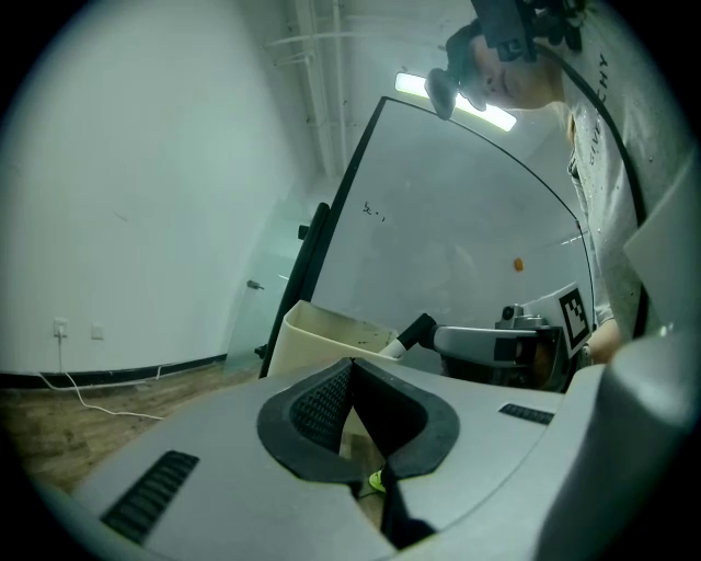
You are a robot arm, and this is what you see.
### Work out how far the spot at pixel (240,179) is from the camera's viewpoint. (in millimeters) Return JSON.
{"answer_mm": 1351}

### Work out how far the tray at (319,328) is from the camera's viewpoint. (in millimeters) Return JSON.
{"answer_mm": 193}

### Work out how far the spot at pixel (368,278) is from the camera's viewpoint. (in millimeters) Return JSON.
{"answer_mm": 267}

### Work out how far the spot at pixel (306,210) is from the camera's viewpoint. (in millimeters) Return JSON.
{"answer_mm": 2719}

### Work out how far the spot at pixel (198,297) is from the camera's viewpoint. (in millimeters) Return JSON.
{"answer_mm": 1215}

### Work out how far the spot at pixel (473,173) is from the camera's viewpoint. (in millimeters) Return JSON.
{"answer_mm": 359}

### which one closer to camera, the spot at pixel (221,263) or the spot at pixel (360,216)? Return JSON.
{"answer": "spot at pixel (360,216)"}

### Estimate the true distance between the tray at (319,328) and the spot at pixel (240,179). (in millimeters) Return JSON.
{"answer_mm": 1919}

